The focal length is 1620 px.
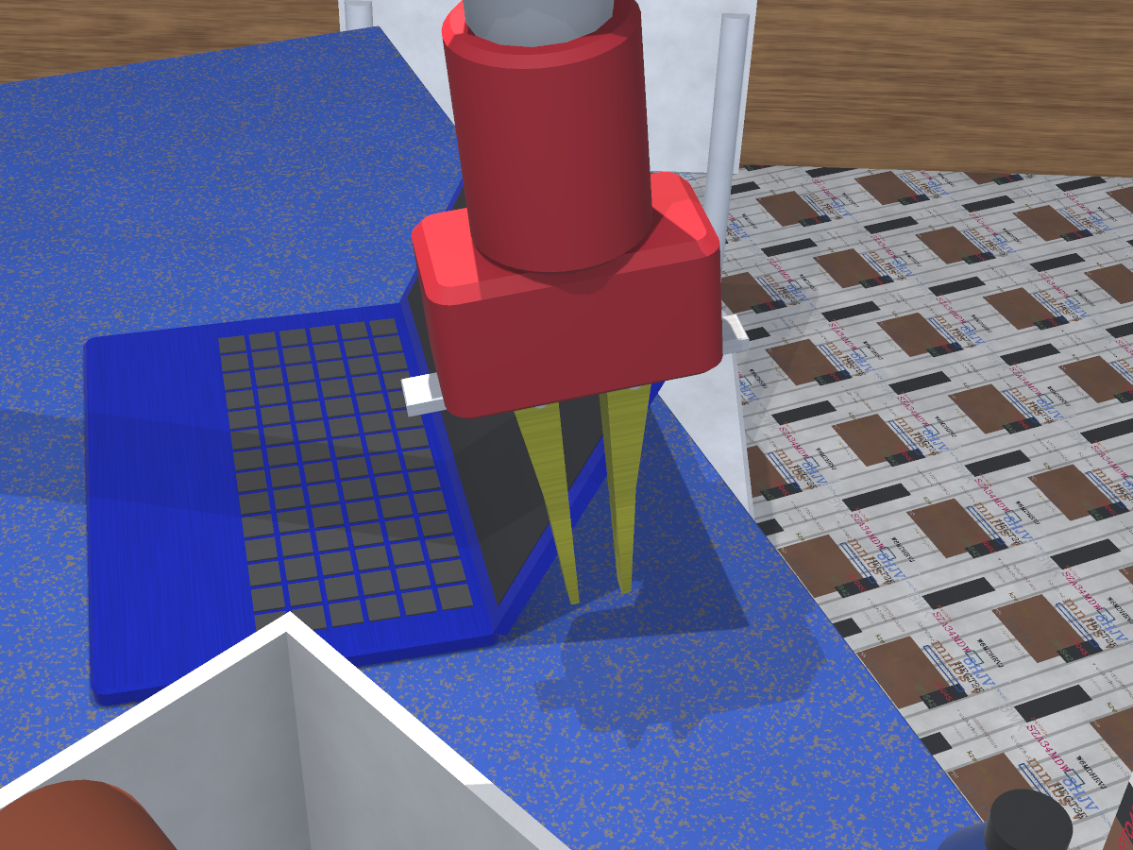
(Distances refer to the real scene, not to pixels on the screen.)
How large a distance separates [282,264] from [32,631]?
35.6cm

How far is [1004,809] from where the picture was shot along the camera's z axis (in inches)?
23.71

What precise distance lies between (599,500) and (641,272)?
40.3 cm

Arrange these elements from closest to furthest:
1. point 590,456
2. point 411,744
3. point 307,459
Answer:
point 411,744 < point 590,456 < point 307,459

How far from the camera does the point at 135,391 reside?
3.194 ft

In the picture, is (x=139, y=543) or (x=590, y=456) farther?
(x=139, y=543)

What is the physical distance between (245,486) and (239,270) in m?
0.24

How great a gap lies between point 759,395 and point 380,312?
1.50 metres

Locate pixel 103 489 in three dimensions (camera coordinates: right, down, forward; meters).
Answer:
(-0.258, 0.036, 0.904)

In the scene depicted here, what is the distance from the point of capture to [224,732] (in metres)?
0.61

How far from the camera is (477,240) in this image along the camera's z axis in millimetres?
537

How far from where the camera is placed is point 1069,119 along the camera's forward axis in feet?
9.73

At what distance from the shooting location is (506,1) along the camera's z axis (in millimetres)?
475

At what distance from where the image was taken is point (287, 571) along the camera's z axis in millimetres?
856

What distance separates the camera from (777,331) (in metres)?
2.62

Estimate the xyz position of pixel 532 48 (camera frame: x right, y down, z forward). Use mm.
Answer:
(-10, -112, 481)

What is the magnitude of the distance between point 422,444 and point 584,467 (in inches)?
7.22

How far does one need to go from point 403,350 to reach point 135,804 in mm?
504

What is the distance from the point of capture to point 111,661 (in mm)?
804

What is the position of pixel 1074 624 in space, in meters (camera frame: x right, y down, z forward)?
(0.666, 0.262, 2.122)

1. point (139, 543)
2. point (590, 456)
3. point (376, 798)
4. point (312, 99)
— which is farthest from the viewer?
point (312, 99)

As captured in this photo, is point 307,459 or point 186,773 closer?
point 186,773
